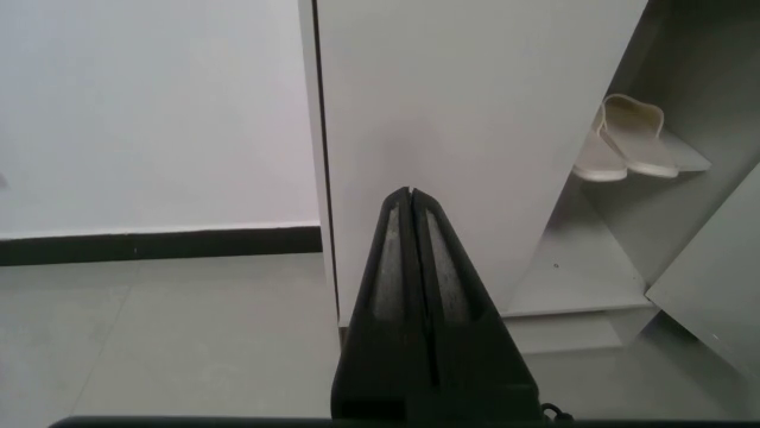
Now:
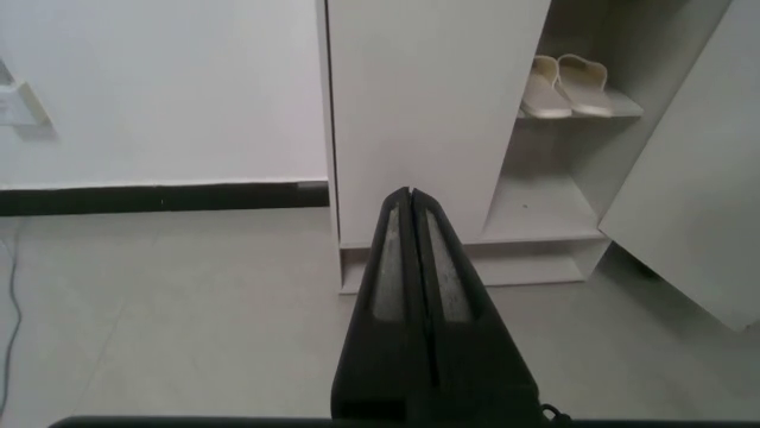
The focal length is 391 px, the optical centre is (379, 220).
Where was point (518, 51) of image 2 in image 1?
[573, 112]
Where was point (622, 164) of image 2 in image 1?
[679, 225]
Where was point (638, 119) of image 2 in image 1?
[702, 173]
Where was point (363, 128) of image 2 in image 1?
[367, 206]
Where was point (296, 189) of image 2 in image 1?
[288, 236]
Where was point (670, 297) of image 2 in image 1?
[725, 369]
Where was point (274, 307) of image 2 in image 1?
[261, 386]
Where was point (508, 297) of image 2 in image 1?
[536, 371]
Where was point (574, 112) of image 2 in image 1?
[629, 172]
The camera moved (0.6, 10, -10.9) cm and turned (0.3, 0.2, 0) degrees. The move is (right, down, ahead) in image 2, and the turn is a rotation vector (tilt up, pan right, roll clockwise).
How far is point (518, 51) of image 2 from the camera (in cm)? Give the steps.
In image 1: (573, 112)
Lens distortion: small
Corrected for the turn = (573, 112) rotated by (-0.3, -0.2, 0) degrees = (571, 114)
Shift in y = 114 − 51 = 63 px
Pixels from centre = 114 − 220 = -106 px
Depth = (focal length × move down − pixels from centre × move ahead) / shift = (391 × 10 − (-106) × (-10.9)) / 63 = (3910 − 1155.4) / 63 = 2754.6 / 63 = 43.7 cm
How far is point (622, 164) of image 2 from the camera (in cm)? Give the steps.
In image 1: (679, 225)
Lens distortion: small
Corrected for the turn = (679, 225) rotated by (-0.3, -0.2, 0) degrees = (677, 227)
Shift in y = 227 − 164 = 63 px
Pixels from centre = 227 − 220 = 7 px
Depth = (focal length × move down − pixels from centre × move ahead) / shift = (391 × 10 − 7 × (-10.9)) / 63 = (3910 − (-76.3)) / 63 = 3986.3 / 63 = 63.3 cm
